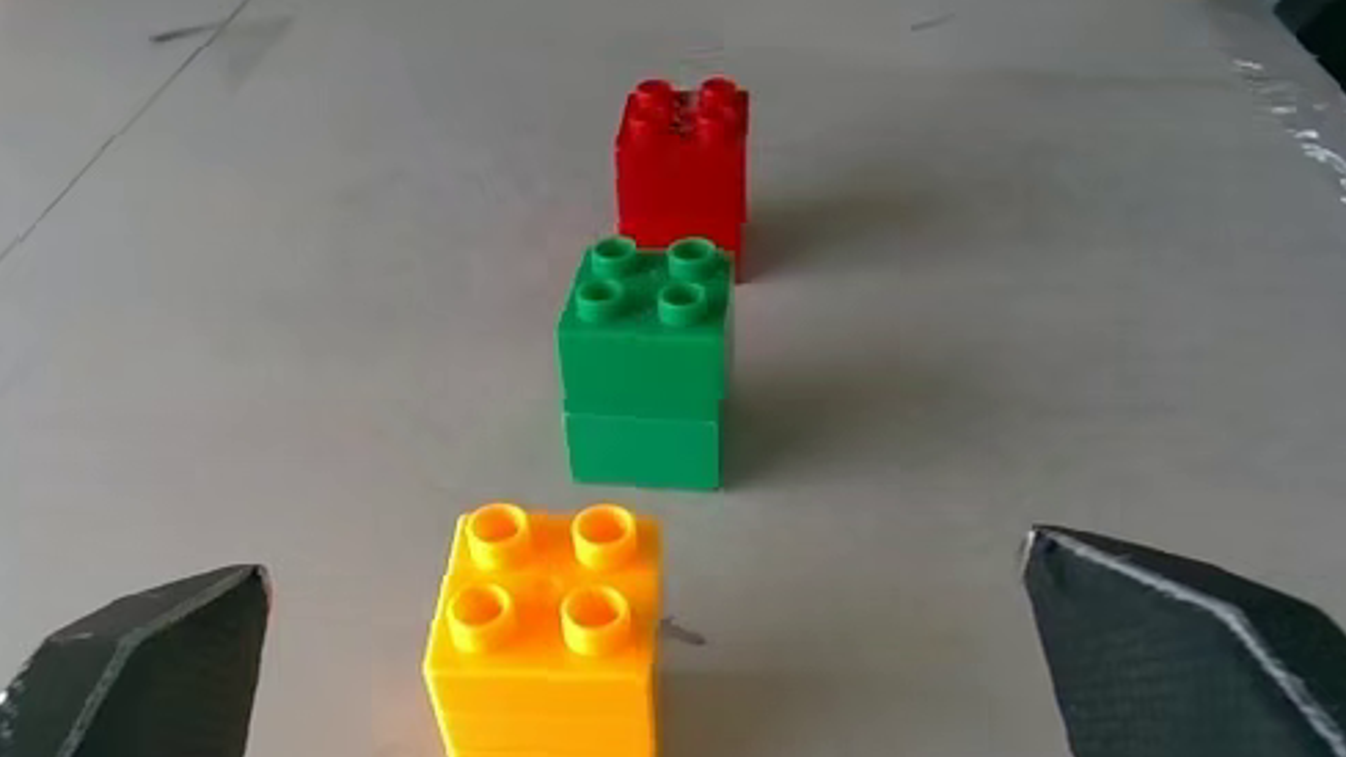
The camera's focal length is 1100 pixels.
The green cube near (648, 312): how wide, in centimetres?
The green cube near (648, 312): about 3.1 centimetres.
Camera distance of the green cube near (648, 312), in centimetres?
It's 20.3 centimetres away.
